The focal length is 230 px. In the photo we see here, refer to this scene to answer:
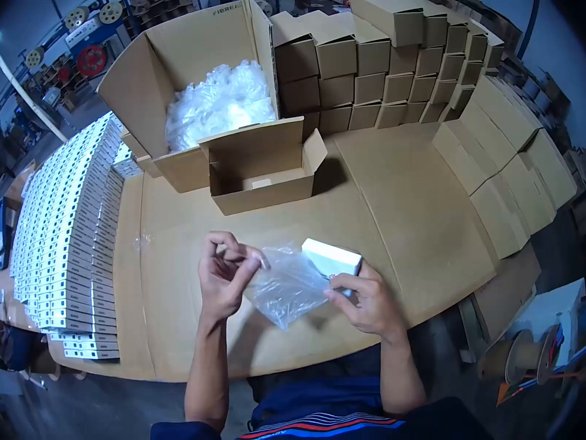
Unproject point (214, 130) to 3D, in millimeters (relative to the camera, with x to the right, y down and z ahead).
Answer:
(-189, -218, 497)

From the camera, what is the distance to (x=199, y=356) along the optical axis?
0.288 metres

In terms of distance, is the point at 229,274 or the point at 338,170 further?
the point at 338,170

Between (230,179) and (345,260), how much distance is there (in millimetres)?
375

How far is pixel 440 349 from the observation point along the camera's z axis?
99.8 cm

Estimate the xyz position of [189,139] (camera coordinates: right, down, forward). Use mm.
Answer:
(-262, -207, 511)

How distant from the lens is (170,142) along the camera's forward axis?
497 mm

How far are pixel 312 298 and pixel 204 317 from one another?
0.525 ft

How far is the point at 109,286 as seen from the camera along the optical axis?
0.448 meters

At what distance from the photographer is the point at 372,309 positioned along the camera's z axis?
0.281 meters

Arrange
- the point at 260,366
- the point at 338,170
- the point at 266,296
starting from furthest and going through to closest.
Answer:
the point at 338,170 > the point at 260,366 > the point at 266,296

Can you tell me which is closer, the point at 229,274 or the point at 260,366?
the point at 229,274

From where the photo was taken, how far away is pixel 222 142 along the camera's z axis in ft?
1.404

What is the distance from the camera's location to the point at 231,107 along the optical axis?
49.4cm

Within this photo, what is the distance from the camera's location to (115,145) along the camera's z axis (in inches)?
21.23

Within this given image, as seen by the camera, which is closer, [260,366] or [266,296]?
[266,296]

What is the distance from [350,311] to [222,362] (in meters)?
0.226

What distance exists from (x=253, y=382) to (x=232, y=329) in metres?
0.176

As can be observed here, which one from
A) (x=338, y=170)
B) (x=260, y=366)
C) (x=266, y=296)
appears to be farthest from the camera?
(x=338, y=170)

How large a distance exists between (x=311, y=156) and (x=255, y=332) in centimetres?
38.5

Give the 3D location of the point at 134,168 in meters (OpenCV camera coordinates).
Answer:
(-0.497, -0.163, 0.573)

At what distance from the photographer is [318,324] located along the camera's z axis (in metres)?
0.427

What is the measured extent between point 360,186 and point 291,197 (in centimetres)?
18.3
